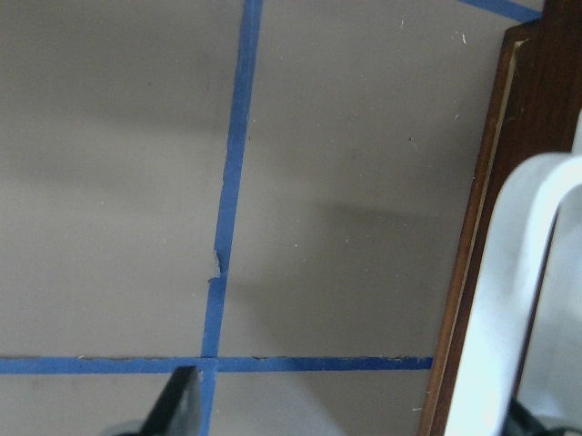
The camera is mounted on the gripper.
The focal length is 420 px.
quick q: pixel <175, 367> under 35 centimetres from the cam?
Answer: Yes
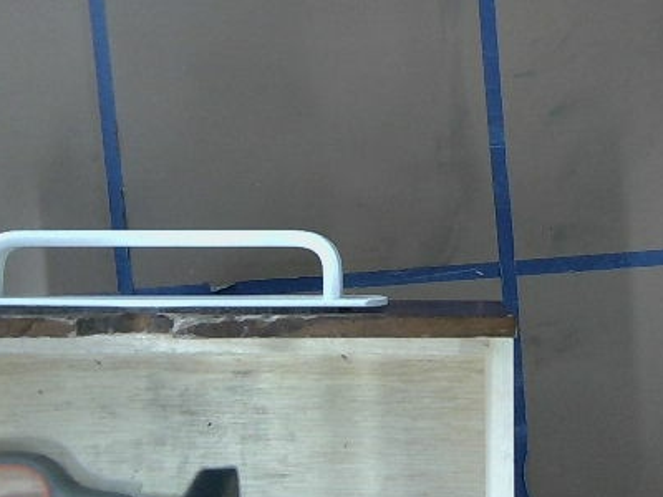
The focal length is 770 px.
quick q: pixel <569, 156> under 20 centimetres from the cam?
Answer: No
